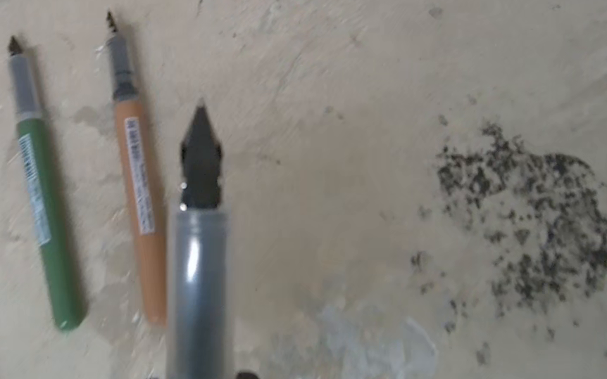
How far does the point at (315,223) lie from the point of view of this shot? (in cm)
17.8 centimetres.
What is the depth value of the uncapped pale green pen @ (195,276)? (in cm)
6.9 centimetres.
What's the depth of the point at (1,143) in this frame? (in cm)
18.0 centimetres.
The point at (453,1): less than 40 centimetres from camera?
Yes.
Distance, the point at (221,99) to the uncapped pale green pen @ (195,276)? (in cm)
12.7 centimetres.
Is the point at (63,348) less than 10 centimetres from the camera?
No.
Please tell me the depth of the point at (221,99) as seen from the camera. (in cm)
18.7 centimetres.
From the camera, how far is the point at (16,253)? (in cm)
17.1 centimetres.
